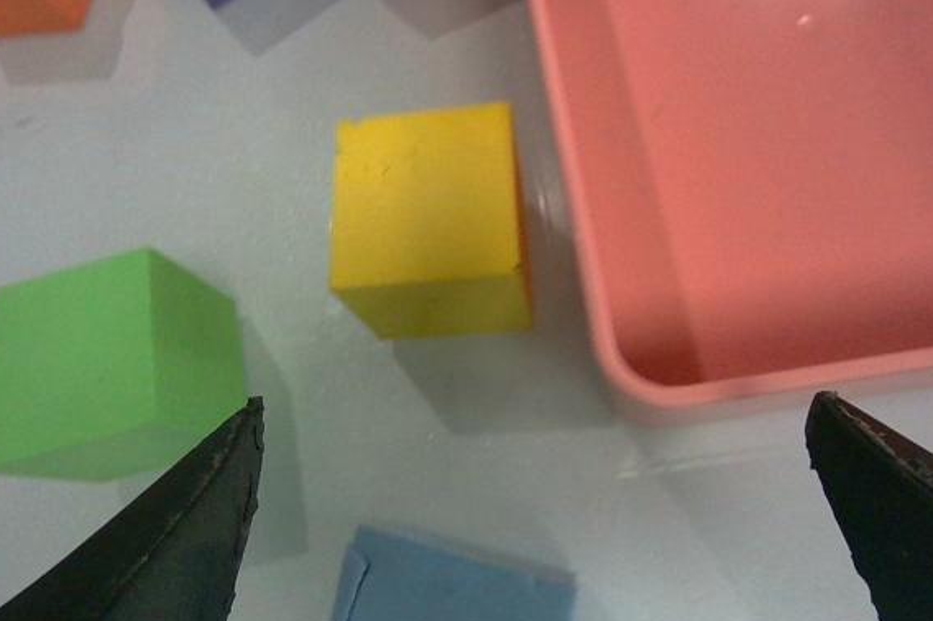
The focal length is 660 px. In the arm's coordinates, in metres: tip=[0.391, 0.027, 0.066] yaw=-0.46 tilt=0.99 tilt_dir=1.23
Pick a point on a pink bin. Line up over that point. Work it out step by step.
Pink bin: at (592, 278)
Where the gripper would land: (546, 514)
Gap right in the picture ≈ 0.017 m
Gap up in the picture ≈ 0.038 m
Picture right, in the arm's axes = (cos(yaw), sin(yaw)) = (cos(-0.46), sin(-0.46)) = (0.896, -0.444)
Picture up, in the arm's axes = (-sin(yaw), cos(yaw)) = (0.444, 0.896)
Move = gap right × picture right + gap up × picture up = 0.017 × (0.896, -0.444) + 0.038 × (0.444, 0.896) = (0.032, 0.027) m
New position = tip + move = (0.391, 0.027) + (0.032, 0.027) = (0.423, 0.054) m
Length of the move = √(0.032² + 0.027²) = 0.042 m
Lined up before moving (within 0.02 m)? 0.042 ≥ 0.02, so no
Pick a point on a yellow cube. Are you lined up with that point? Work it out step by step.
Yellow cube: at (426, 216)
Where the gripper would land: (546, 514)
Gap right in the picture ≈ -0.031 m
Gap up in the picture ≈ 0.082 m
Picture right, in the arm's axes = (cos(yaw), sin(yaw)) = (cos(-0.46), sin(-0.46)) = (0.896, -0.444)
Picture up, in the arm's axes = (-sin(yaw), cos(yaw)) = (0.444, 0.896)
Move = gap right × picture right + gap up × picture up = -0.031 × (0.896, -0.444) + 0.082 × (0.444, 0.896) = (0.009, 0.087) m
New position = tip + move = (0.391, 0.027) + (0.009, 0.087) = (0.400, 0.114) m
Length of the move = √(0.009² + 0.087²) = 0.087 m
Lined up (within 0.02 m)? 0.087 ≥ 0.02, so no
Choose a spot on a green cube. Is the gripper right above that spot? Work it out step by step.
Green cube: at (101, 358)
Where the gripper would land: (546, 514)
Gap right in the picture ≈ -0.134 m
Gap up in the picture ≈ 0.039 m
Picture right, in the arm's axes = (cos(yaw), sin(yaw)) = (cos(-0.46), sin(-0.46)) = (0.896, -0.444)
Picture up, in the arm's axes = (-sin(yaw), cos(yaw)) = (0.444, 0.896)
Move = gap right × picture right + gap up × picture up = -0.134 × (0.896, -0.444) + 0.039 × (0.444, 0.896) = (-0.103, 0.094) m
New position = tip + move = (0.391, 0.027) + (-0.103, 0.094) = (0.288, 0.121) m
Length of the move = √((-0.103)² + 0.094²) = 0.139 m
Lined up (within 0.02 m)? 0.139 ≥ 0.02, so no
